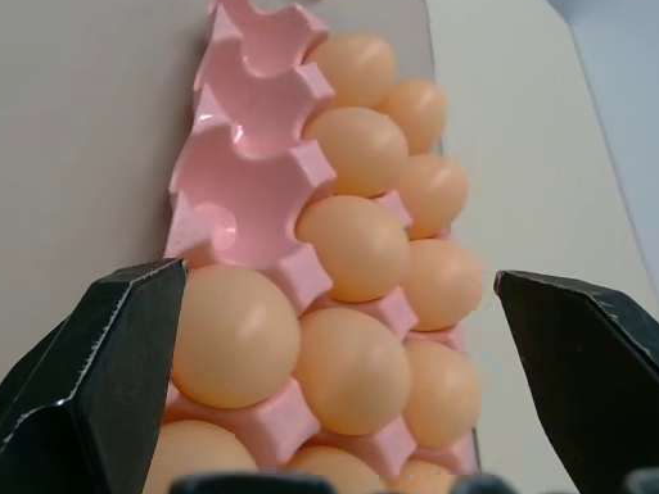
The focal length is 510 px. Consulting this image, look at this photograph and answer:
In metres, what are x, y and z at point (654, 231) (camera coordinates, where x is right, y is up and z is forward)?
(0.358, 0.017, 0.567)

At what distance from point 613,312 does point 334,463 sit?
0.098 metres

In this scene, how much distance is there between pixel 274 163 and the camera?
0.597ft

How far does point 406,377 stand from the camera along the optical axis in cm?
16.6

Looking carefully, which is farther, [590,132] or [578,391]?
[590,132]

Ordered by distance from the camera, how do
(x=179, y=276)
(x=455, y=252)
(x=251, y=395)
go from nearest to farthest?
(x=179, y=276), (x=251, y=395), (x=455, y=252)

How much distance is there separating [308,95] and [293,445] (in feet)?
0.437

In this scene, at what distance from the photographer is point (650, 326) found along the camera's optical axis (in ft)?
0.228

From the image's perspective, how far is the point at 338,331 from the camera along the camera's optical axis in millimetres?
158

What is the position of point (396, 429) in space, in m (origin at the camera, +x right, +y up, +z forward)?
(0.022, -0.061, 0.171)

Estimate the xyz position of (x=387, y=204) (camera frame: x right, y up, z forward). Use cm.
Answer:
(2.4, 1.8, 21.4)

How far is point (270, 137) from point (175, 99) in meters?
0.049

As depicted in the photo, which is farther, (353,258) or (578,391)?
(353,258)

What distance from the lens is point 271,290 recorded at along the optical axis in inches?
5.65

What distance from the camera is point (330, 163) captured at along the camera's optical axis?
0.660ft

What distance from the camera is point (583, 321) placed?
75 millimetres

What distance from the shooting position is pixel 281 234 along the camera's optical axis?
171mm

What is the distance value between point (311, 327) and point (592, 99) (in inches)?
25.99

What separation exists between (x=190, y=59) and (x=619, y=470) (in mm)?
215

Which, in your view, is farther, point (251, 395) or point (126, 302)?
point (251, 395)

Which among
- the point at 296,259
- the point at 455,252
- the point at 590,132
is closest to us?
the point at 296,259

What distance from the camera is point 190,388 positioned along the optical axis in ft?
0.430

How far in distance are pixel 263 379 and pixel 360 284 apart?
2.16 inches
